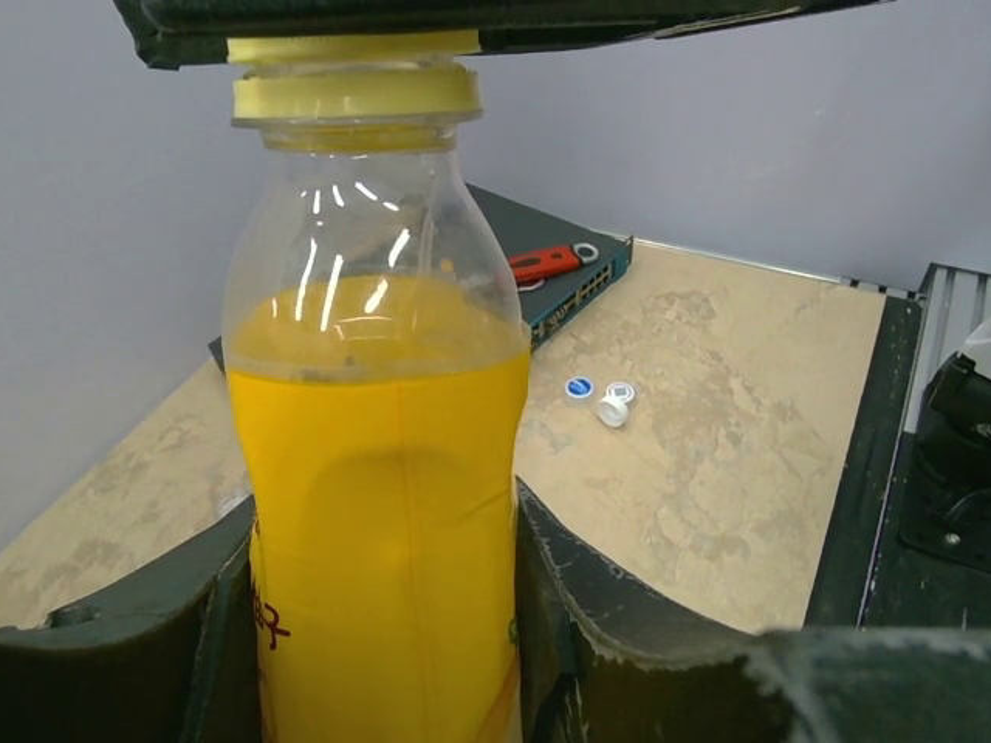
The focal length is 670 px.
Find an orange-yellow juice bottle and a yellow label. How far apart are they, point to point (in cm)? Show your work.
Orange-yellow juice bottle: at (377, 333), depth ≈ 8.6 cm
Yellow label: at (377, 455), depth ≈ 8.8 cm
Gap in the image plane ≈ 1.6 cm
Depth gap = 8.8 − 8.6 = 0.2 cm
Total distance = √(gap in the image plane² + depth gap²) = √(1.6² + 0.2²) = 1.6 cm
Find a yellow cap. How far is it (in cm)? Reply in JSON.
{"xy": [339, 92], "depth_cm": 8.3}
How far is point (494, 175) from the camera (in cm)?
102.7
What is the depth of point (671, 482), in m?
0.627
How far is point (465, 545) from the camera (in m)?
0.096
